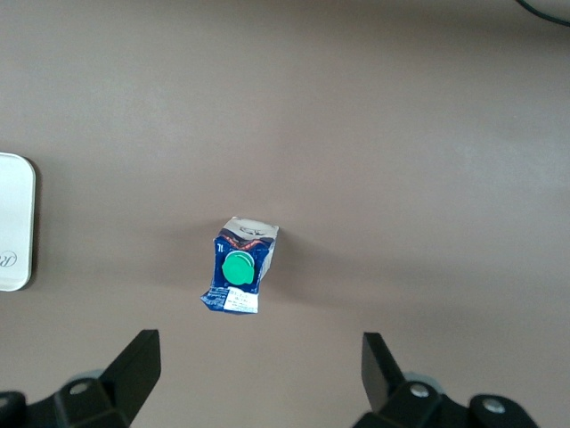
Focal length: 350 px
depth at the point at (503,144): 52.8 centimeters
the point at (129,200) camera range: 54.4 centimeters
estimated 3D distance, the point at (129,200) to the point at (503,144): 59.1 centimeters
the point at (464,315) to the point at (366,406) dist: 22.4 centimeters
